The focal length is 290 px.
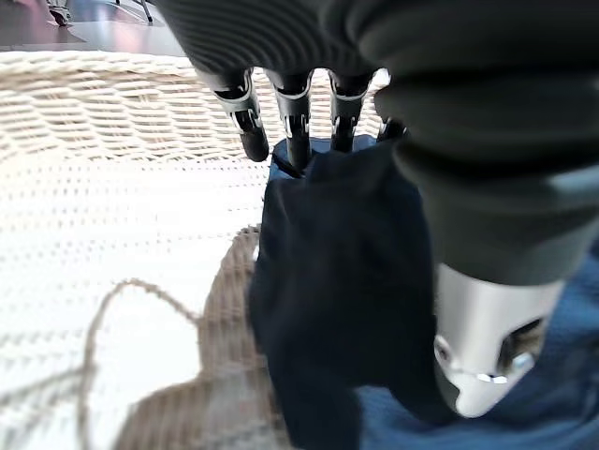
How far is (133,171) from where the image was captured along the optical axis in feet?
0.757

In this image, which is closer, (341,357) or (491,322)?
(491,322)

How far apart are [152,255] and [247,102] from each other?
0.125m

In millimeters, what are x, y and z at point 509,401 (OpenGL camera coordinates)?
(79, -62, -114)

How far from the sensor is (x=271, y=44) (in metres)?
0.076

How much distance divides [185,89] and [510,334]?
0.785ft

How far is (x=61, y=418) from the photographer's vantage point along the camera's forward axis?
0.147 meters

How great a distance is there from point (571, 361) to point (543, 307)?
0.074 meters

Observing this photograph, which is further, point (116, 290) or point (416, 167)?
point (116, 290)

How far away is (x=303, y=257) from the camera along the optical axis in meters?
0.162

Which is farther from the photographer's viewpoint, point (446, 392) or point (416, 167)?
point (446, 392)

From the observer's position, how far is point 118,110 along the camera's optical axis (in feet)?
0.694

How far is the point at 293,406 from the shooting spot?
13.6cm

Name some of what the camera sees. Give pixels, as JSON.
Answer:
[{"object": "navy cloth", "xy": [346, 281]}]

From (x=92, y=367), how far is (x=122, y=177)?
137 mm

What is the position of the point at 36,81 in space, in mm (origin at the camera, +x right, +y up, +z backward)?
(-173, 103, -187)

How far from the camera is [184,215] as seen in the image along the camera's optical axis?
21.9 centimetres

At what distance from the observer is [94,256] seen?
19.2 centimetres
